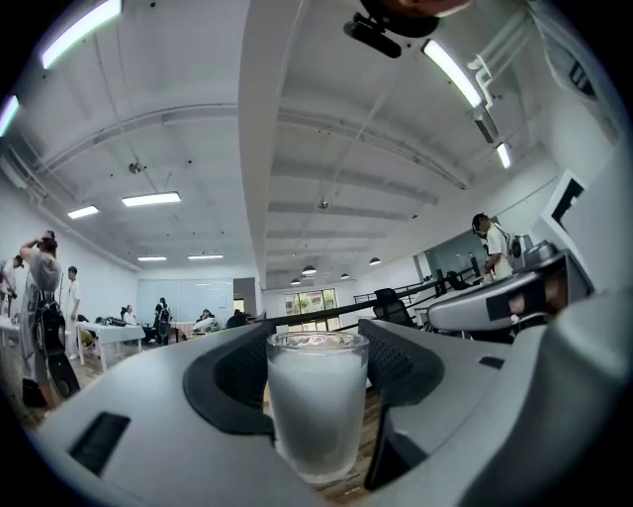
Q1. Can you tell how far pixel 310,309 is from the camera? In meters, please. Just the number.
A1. 8.029

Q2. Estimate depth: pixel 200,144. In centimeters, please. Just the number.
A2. 182.7

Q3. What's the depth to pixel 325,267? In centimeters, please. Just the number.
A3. 881.1

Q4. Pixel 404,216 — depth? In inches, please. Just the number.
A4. 218.6

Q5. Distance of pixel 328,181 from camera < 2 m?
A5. Nope

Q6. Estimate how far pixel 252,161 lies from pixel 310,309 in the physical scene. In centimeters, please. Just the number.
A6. 804.6

